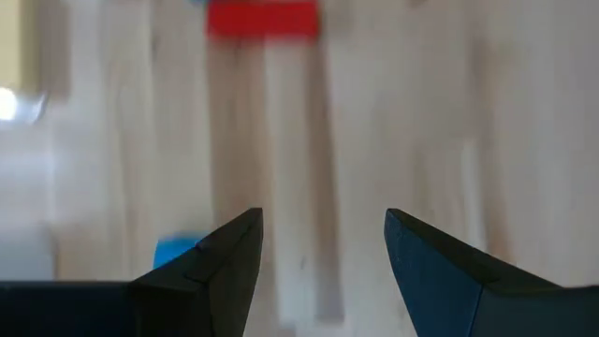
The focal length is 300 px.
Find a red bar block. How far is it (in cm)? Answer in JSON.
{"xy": [282, 19], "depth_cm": 19.8}
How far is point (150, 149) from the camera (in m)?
0.227
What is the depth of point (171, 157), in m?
0.224
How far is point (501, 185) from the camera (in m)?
0.186
